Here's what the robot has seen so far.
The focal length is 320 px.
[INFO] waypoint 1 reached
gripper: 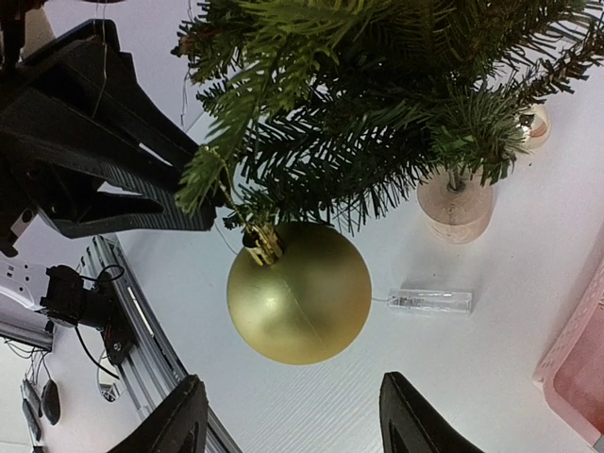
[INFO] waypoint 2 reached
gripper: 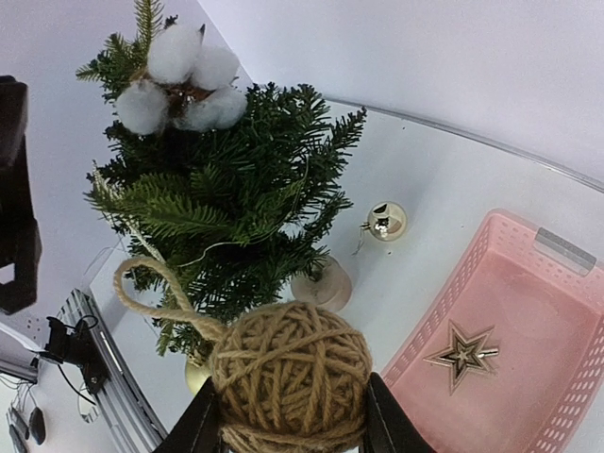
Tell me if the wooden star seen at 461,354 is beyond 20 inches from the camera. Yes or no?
No.
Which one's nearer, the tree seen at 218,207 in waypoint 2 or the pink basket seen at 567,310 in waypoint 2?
The nearer one is the tree.
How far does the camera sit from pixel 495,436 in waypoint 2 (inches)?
Approximately 10.7 inches.
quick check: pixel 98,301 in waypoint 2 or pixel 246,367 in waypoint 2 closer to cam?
Pixel 246,367 in waypoint 2.
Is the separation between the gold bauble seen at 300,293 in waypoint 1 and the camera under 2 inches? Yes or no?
No.
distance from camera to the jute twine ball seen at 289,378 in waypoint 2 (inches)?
That's 2.9 inches.
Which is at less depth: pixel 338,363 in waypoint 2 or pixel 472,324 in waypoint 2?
Going with pixel 338,363 in waypoint 2.
